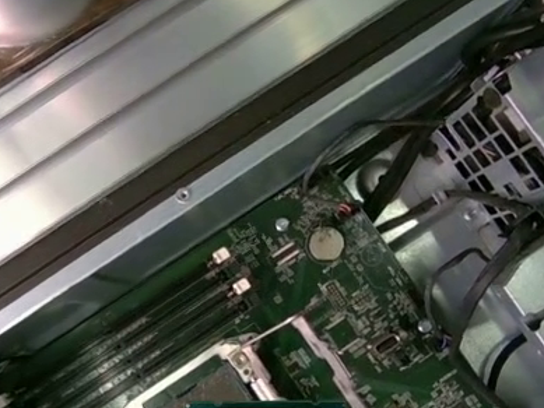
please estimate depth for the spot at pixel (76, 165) Approx. 352 mm
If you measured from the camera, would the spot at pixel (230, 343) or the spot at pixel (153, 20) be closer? The spot at pixel (230, 343)
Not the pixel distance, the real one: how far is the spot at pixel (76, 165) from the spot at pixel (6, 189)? Approx. 48 mm
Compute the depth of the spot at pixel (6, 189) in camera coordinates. Approx. 348 mm
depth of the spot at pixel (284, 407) Approx. 150 mm
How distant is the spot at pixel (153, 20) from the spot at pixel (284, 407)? Approx. 295 mm
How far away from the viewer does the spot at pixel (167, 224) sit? Approx. 175 mm
